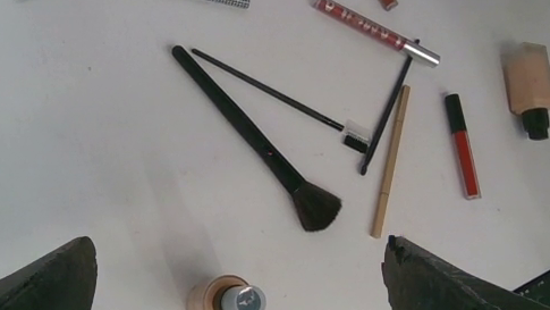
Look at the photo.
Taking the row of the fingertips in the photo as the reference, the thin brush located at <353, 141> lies above it.
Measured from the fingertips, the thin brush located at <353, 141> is 305 mm away.
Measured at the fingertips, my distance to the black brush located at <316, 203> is 255 mm.
